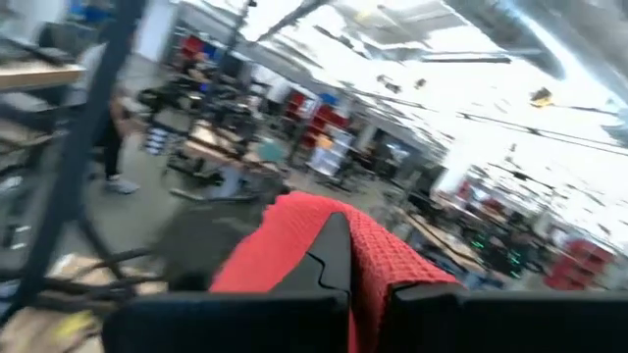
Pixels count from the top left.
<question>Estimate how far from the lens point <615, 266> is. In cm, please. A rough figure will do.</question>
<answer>roughly 383cm</answer>
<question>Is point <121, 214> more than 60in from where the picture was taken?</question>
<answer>yes</answer>
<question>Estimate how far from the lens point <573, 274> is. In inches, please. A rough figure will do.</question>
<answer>roughly 154in</answer>
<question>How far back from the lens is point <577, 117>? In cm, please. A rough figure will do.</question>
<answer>roughly 374cm</answer>
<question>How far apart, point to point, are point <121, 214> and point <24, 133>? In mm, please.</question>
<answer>roughly 1062mm</answer>
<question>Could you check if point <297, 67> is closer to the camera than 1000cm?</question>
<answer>yes</answer>
